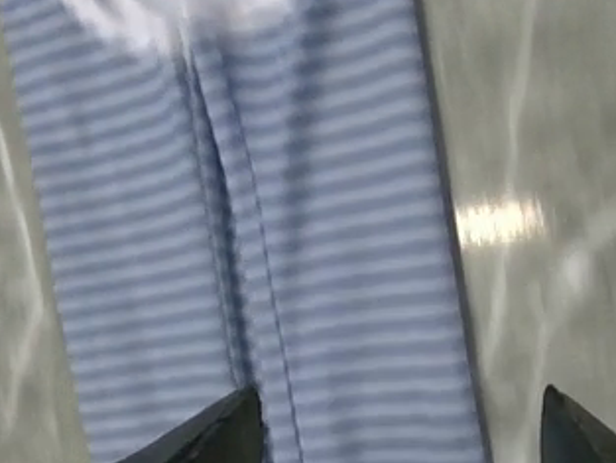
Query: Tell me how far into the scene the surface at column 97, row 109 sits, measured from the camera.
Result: 38.0 cm
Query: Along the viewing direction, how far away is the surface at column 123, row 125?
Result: 37.4 cm
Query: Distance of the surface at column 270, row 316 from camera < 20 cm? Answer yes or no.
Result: No
